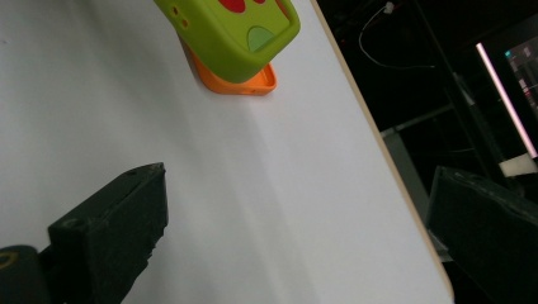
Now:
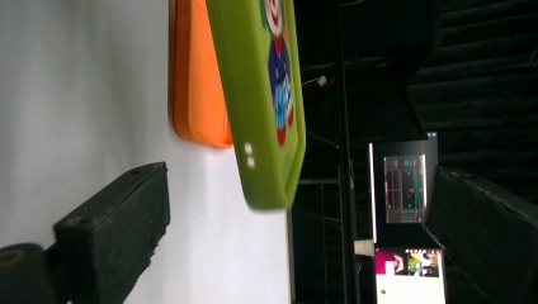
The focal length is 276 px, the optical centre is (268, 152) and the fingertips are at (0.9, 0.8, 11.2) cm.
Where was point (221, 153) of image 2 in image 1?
[268, 98]
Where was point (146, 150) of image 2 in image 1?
[181, 110]
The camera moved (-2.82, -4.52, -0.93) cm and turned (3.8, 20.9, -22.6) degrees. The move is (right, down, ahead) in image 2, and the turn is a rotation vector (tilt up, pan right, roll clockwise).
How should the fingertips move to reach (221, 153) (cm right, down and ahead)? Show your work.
Match in image 1: (268, 98)
Lens distortion: small
Corrected for the turn = (268, 98) rotated by (-3.8, -20.9, 22.6) degrees = (185, 98)
Parallax in y = 98 - 153 = -55 px
Pixels from centre = 98 - 152 = -54 px
Depth = (focal length × move down - pixels from centre × move ahead) / parallax = (276 × (-4.52) - (-54) × (-0.93)) / (-55) = (-1247.52 - 50.22) / (-55) = -1297.74 / (-55) = 23.6 cm
Right of the camera = (x - centre x) × depth / focal length = (221 - 268) × 23.6 / 276 = -4.0 cm
Down from the camera = (y - centre y) × depth / focal length = (153 - 152) × 23.6 / 276 = 0.1 cm
From the fingertips = (right, down, depth) - fingertips = (-4.0, 0.1, 23.6) - (0.9, 0.8, 11.2) = (-4.9, -0.7, 12.4) cm
Between the fingers? no
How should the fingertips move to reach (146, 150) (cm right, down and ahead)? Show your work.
Match in image 1: (181, 110)
Lens distortion: small
Corrected for the turn = (181, 110) rotated by (-3.8, -20.9, 22.6) degrees = (81, 64)
Parallax in y = 64 - 150 = -86 px
Pixels from centre = 64 - 152 = -88 px
Depth = (focal length × move down - pixels from centre × move ahead) / parallax = (276 × (-4.52) - (-88) × (-0.93)) / (-86) = (-1247.52 - 81.84) / (-86) = -1329.36 / (-86) = 15.5 cm
Right of the camera = (x - centre x) × depth / focal length = (146 - 268) × 15.5 / 276 = -6.9 cm
Down from the camera = (y - centre y) × depth / focal length = (150 - 152) × 15.5 / 276 = -0.1 cm
From the fingertips = (right, down, depth) - fingertips = (-6.9, -0.1, 15.5) - (0.9, 0.8, 11.2) = (-7.8, -0.9, 4.3) cm
Between the fingers? no
